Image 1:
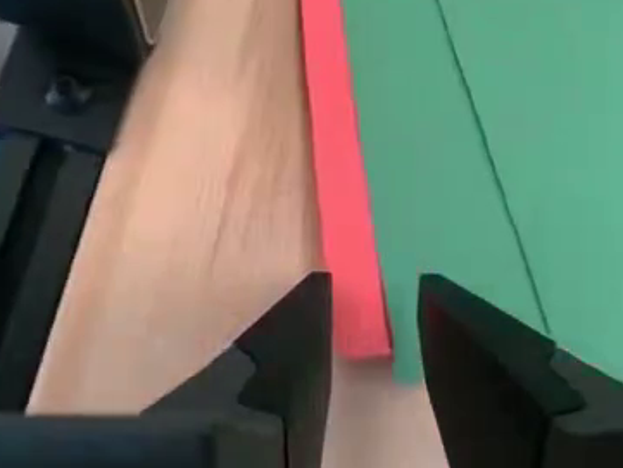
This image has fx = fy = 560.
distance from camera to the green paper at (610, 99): 13.9 centimetres.
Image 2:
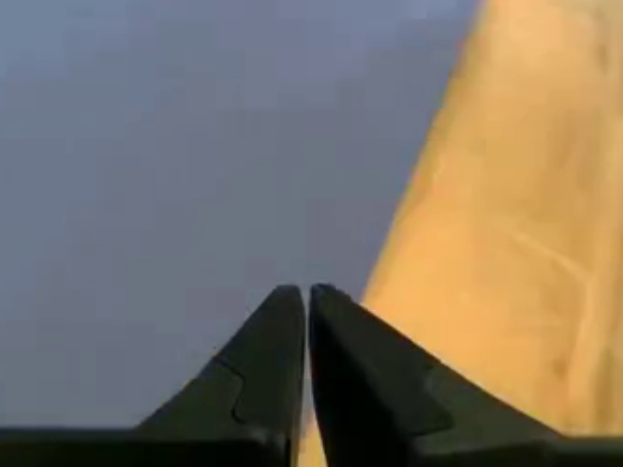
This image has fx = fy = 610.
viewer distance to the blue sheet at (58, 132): 17.4 centimetres.
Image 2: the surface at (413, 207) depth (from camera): 18.1 centimetres.
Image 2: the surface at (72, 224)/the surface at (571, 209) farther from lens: The surface at (571, 209).
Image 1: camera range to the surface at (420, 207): 12.8 centimetres.
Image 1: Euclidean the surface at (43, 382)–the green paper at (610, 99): 14.5 centimetres.
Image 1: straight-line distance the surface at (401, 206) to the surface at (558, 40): 6.3 centimetres.
